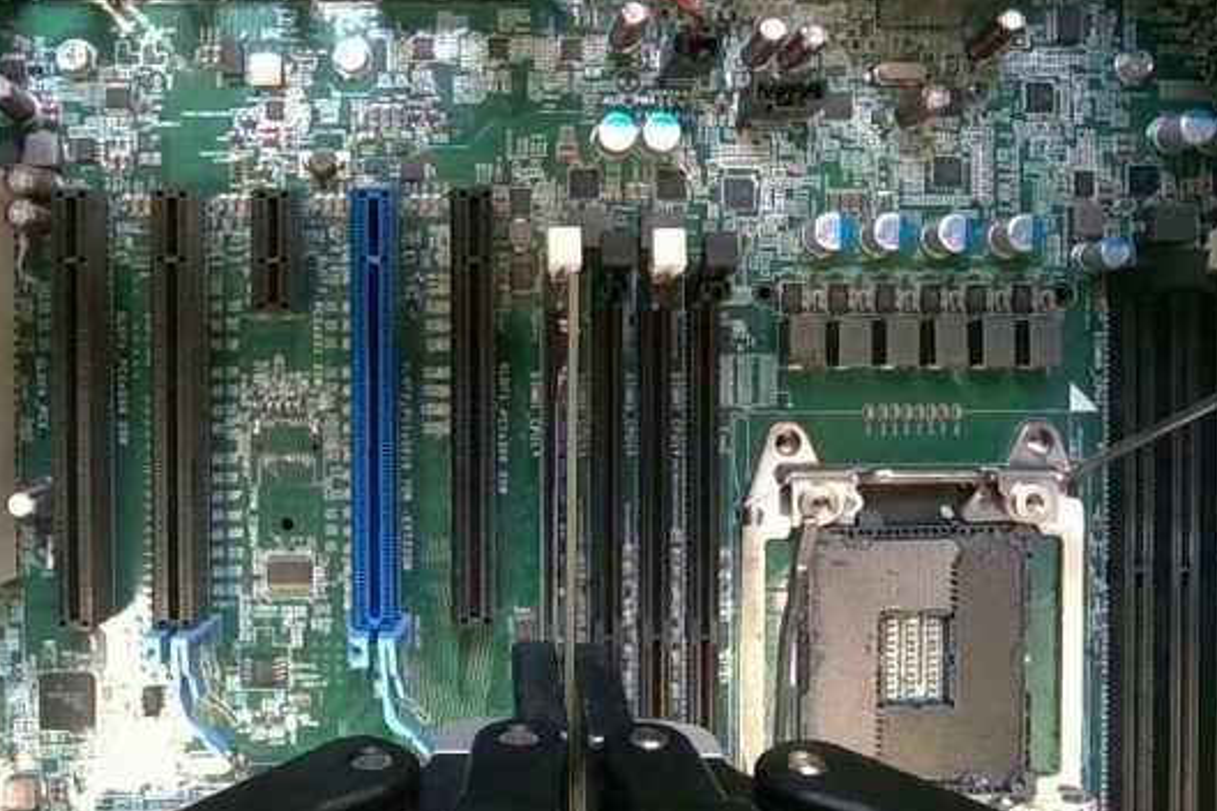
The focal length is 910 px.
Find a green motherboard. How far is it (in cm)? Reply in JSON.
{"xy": [289, 408], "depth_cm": 19.3}
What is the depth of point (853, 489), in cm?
19.3
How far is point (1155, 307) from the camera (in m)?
0.19
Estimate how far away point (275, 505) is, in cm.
19.3
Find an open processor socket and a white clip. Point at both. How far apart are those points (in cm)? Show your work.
Open processor socket: at (906, 637), depth: about 19.5 cm
White clip: at (561, 247), depth: about 17.6 cm
Offset across the image: about 11.1 cm
Depth offset = 19.5 - 17.6 = 1.9 cm
Total distance = sqrt(offset across the image^2 + depth offset^2) = sqrt(11.1^2 + 1.9^2) = 11.3 cm
